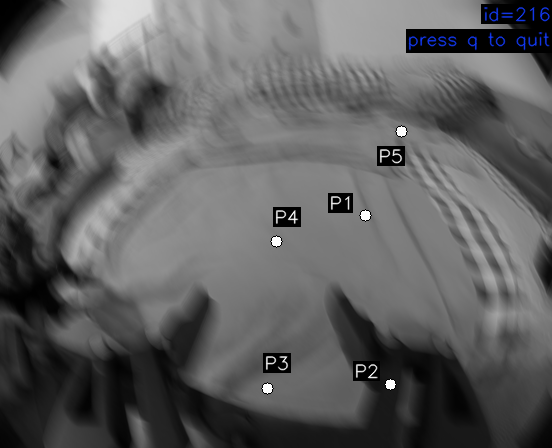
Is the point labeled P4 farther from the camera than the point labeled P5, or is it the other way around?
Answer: The point labeled P5
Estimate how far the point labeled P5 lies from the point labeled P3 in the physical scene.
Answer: ~70cm
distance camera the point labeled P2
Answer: ~5cm
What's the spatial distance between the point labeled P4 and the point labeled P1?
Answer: ~11cm
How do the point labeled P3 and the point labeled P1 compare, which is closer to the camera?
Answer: The point labeled P3
